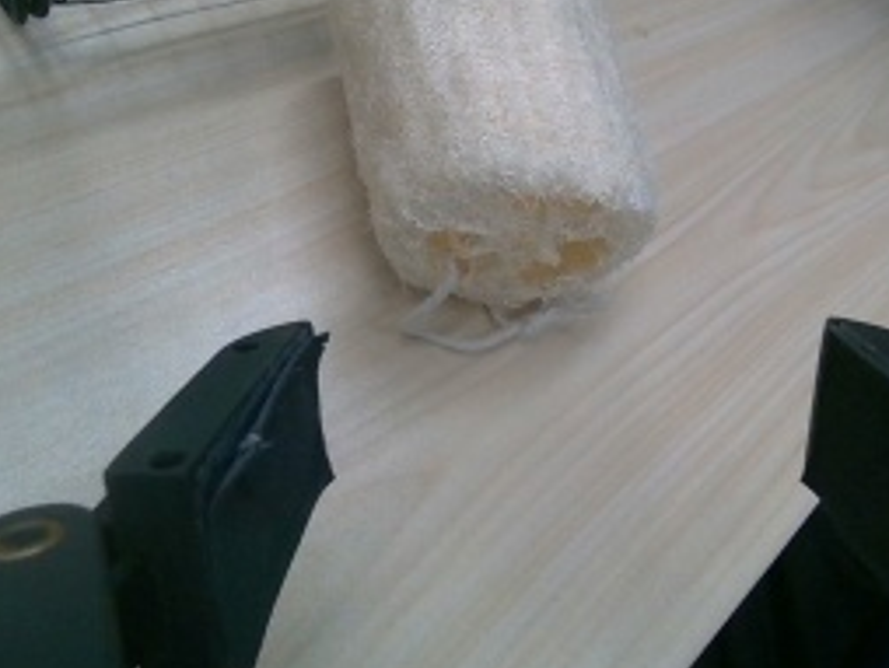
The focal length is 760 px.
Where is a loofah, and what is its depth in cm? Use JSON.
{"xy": [495, 96], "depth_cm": 14.4}
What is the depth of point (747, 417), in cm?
20.8
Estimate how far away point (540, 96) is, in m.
0.145
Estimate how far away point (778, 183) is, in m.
0.262
